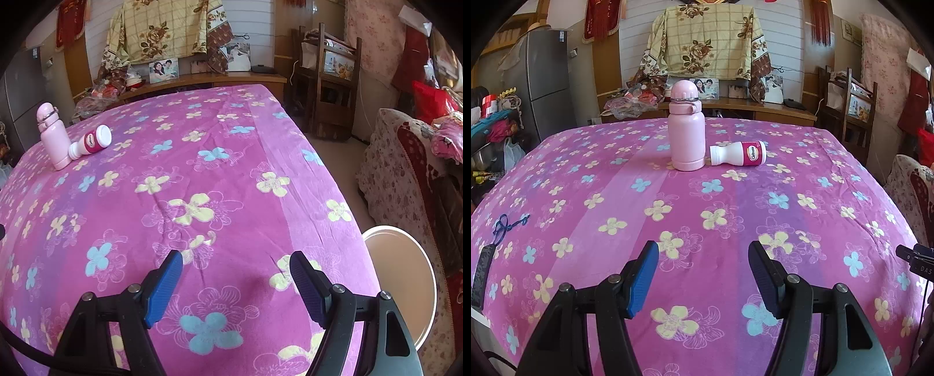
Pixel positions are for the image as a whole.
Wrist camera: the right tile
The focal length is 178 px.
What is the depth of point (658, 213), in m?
0.25
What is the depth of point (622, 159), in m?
0.39
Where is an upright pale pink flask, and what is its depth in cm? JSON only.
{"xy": [686, 127], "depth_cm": 28.3}
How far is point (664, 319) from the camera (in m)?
0.14
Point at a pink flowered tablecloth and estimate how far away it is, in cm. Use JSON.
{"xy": [615, 185], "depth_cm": 31.0}
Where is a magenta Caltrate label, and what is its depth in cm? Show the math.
Pixel: (754, 153)
Edges: (751, 141), (753, 165)
Size in the image = √((753 - 751)² + (165 - 141)²) = 24 px
Real size ≈ 4.6 cm
Distance from the camera = focal length × real size / size in the image = 178 × 4.6 / 24 = 34.1 cm
